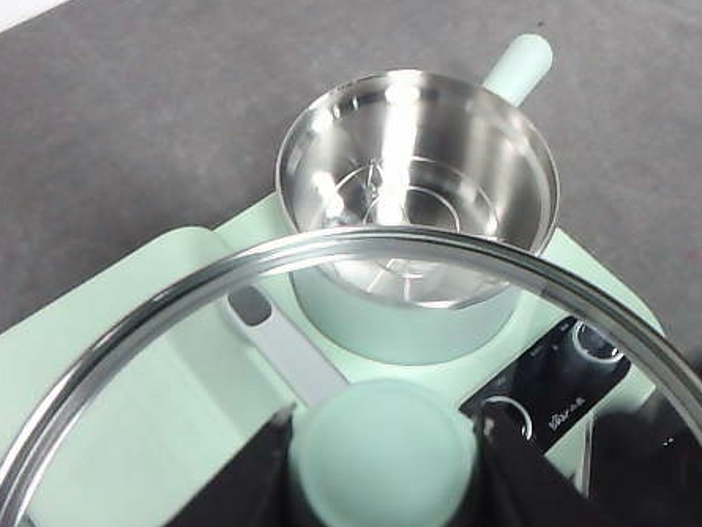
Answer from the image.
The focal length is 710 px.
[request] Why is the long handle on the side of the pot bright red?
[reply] The handle on the side of the pot is not red; it is pale mint green.
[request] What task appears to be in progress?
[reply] Moving a pot lid
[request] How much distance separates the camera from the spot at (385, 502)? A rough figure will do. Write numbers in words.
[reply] Ten centimetres.
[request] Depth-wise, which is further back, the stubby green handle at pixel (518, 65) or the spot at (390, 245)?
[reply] The stubby green handle at pixel (518, 65).
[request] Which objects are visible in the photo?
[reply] Pot, glass lid, mint-green cooking appliance, grey surface, gripper
